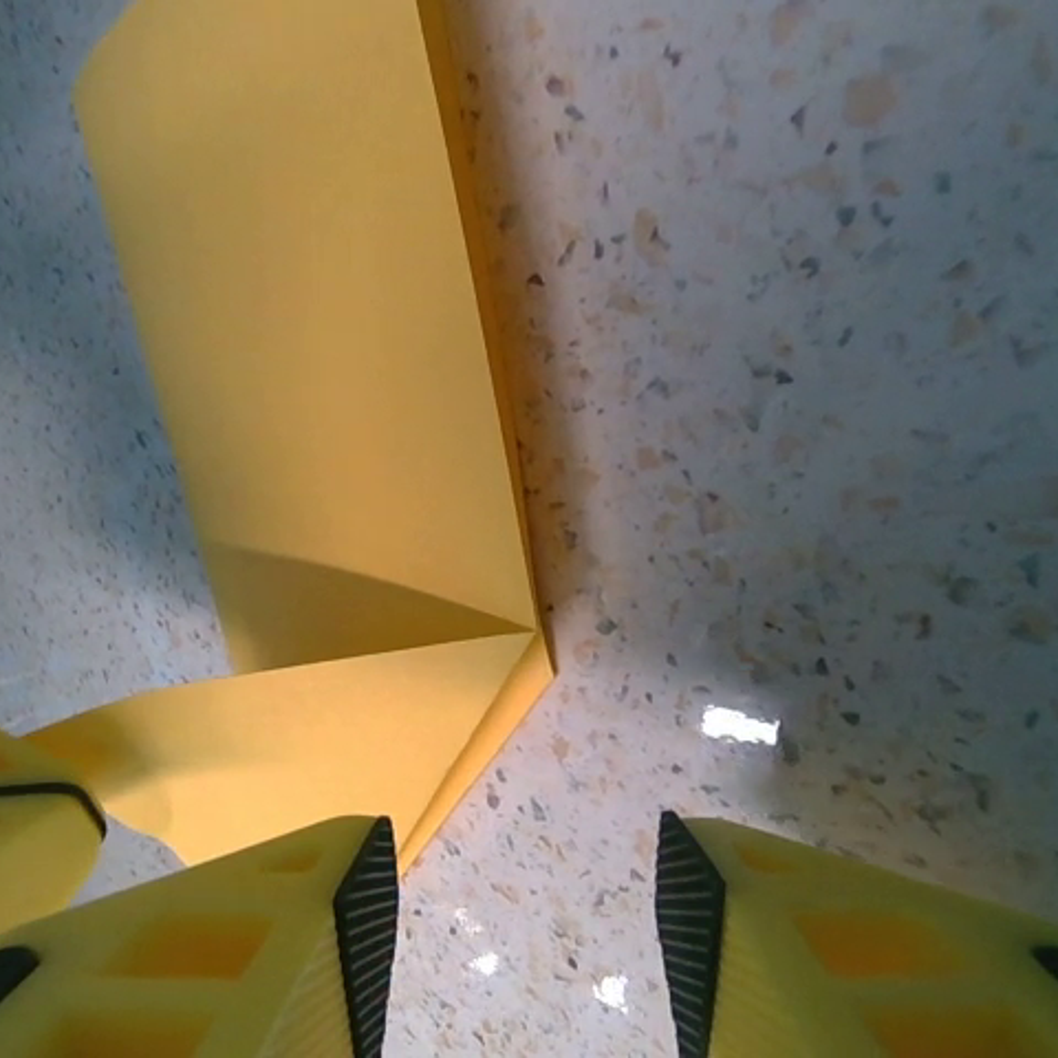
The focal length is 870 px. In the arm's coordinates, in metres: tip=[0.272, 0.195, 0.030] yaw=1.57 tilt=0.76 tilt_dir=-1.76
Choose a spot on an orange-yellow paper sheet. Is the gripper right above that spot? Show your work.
Orange-yellow paper sheet: at (263, 133)
Spot straight below the gripper: (652, 767)
Gap right in the picture ≈ -0.070 m
Gap up in the picture ≈ 0.079 m
Picture right, in the arm's axes = (cos(yaw), sin(yaw)) = (cos(1.57), sin(1.57)) = (0.001, 1.000)
Picture up, in the arm's axes = (-sin(yaw), cos(yaw)) = (-1.000, 0.001)
Move = gap right × picture right + gap up × picture up = -0.070 × (0.001, 1.000) + 0.079 × (-1.000, 0.001) = (-0.079, -0.070) m
Goal = tip + move = (0.272, 0.195) + (-0.079, -0.070) = (0.193, 0.125) m
Distance to move = √((-0.079)² + (-0.070)²) = 0.106 m
Lined up (within 0.02 m)? 0.106 ≥ 0.02, so no
